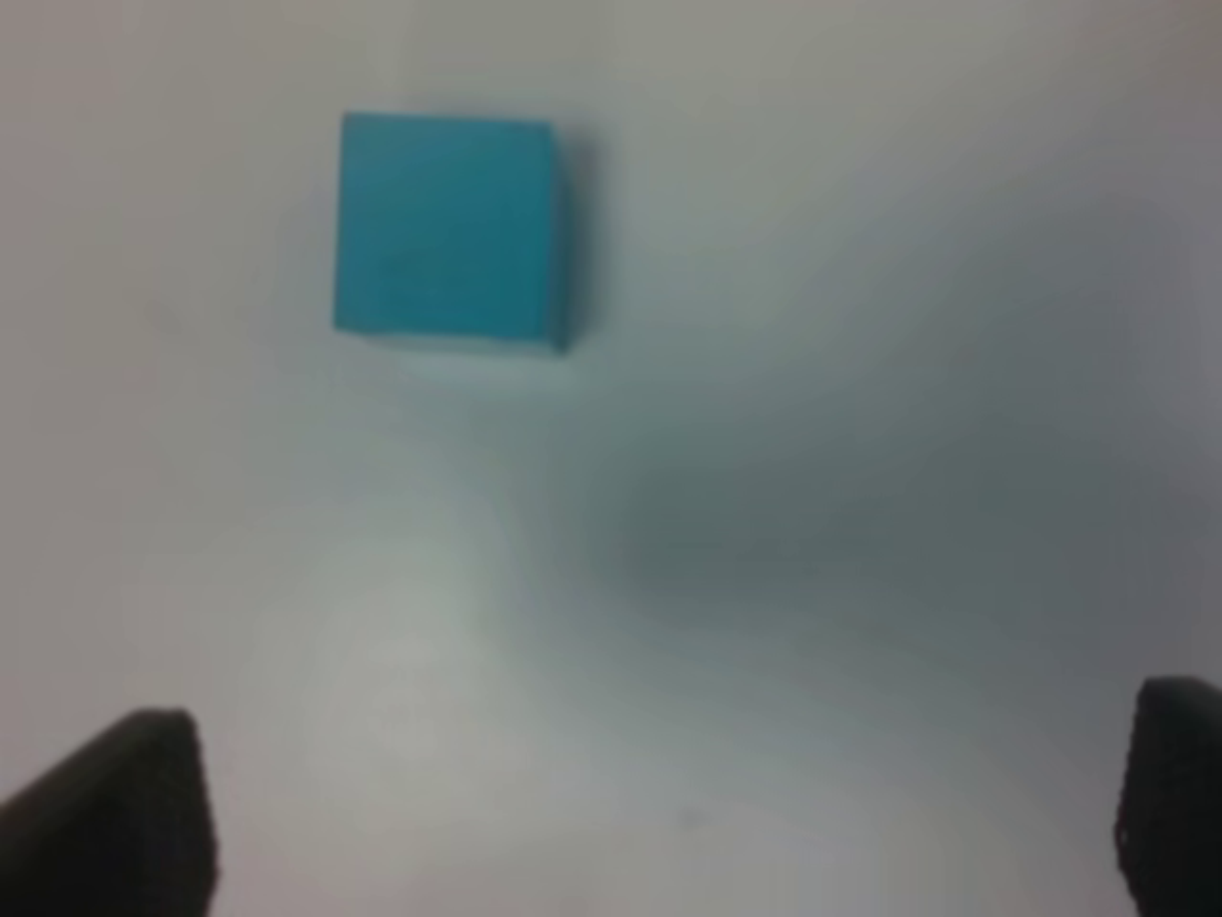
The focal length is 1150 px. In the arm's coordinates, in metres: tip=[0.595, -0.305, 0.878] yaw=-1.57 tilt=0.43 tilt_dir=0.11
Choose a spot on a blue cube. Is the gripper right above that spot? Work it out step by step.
Blue cube: pixel (453, 230)
Spot straight below the gripper: (655, 632)
Gap right in the image ≈ -0.037 m
Gap up in the image ≈ 0.077 m
Image right, in the arm's axes = (cos(yaw), sin(yaw)) = (cos(-1.57), sin(-1.57)) = (0.001, -1.000)
Image up, in the arm's axes = (-sin(yaw), cos(yaw)) = (1.000, 0.001)
Move = gap right · image right + gap up · image up = -0.037 · (0.001, -1.000) + 0.077 · (1.000, 0.001) = (0.077, 0.037) m
Goal = tip + move = (0.595, -0.305) + (0.077, 0.037) = (0.672, -0.268) m
Distance to move = √(0.077² + 0.037²) = 0.085 m
Lined up (within 0.02 m)? 0.085 ≥ 0.02, so no
